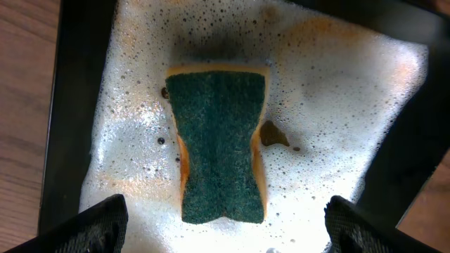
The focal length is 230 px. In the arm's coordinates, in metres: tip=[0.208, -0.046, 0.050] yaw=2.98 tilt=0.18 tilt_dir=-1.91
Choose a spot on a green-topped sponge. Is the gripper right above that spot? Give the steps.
Green-topped sponge: pixel (219, 147)
Where the gripper would land: (222, 171)
Gap right in the picture ≈ -0.002 m
Gap up in the picture ≈ 0.015 m
Picture right, in the arm's axes = (cos(yaw), sin(yaw)) = (cos(2.98), sin(2.98)) = (-0.987, 0.161)
Picture up, in the arm's axes = (-sin(yaw), cos(yaw)) = (-0.161, -0.987)
Move = gap right × picture right + gap up × picture up = -0.002 × (-0.987, 0.161) + 0.015 × (-0.161, -0.987) = (0.000, -0.015) m
Target = tip + move = (0.208, -0.046) + (0.000, -0.015) = (0.208, -0.061) m
Distance to move = √(0.000² + (-0.015)²) = 0.015 m
Lined up (within 0.02 m)? 0.015 < 0.02, so yes
